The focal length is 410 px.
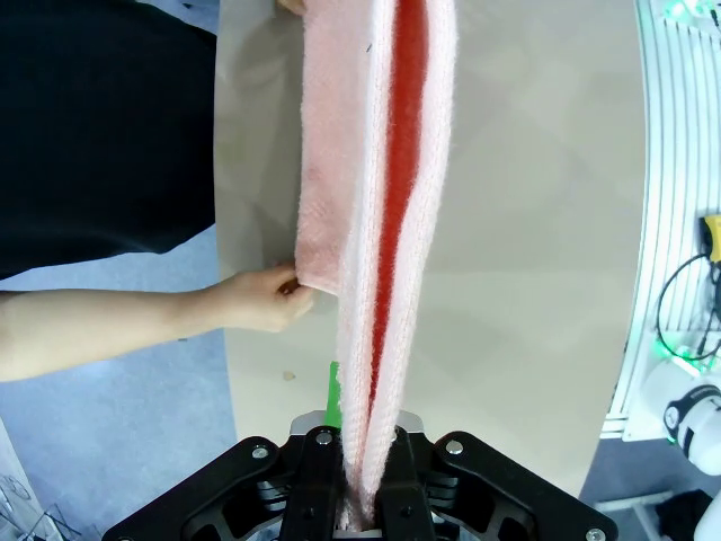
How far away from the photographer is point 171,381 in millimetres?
1713

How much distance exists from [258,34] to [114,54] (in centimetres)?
20.5

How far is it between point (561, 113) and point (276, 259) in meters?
0.43

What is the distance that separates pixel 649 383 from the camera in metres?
0.62

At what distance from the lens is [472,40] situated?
448mm

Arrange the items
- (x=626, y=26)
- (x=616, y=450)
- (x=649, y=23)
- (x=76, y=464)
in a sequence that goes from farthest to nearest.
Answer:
(x=76, y=464) > (x=616, y=450) > (x=649, y=23) > (x=626, y=26)

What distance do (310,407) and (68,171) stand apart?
46.7cm

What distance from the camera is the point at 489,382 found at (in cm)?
54.9

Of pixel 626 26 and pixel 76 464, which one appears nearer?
pixel 626 26

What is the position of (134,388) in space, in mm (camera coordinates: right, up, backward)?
(-1117, -550, -1769)

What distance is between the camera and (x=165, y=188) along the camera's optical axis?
0.52 m

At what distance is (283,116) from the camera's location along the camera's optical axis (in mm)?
509

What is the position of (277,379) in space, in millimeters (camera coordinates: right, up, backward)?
(-125, -155, -600)

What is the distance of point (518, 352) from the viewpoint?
532mm

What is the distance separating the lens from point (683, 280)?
59.2cm

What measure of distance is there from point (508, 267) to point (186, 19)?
64.78 inches

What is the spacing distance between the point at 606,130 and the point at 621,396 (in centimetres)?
51.1

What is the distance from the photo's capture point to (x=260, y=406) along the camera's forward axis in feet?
2.03

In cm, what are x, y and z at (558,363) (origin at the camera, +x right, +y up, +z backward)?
(28.2, -12.2, -52.7)

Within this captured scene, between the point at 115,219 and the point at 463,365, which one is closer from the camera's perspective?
the point at 115,219

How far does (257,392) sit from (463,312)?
33.7 cm

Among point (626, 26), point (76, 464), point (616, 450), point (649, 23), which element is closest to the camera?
point (626, 26)

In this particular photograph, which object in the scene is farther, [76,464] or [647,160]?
[76,464]
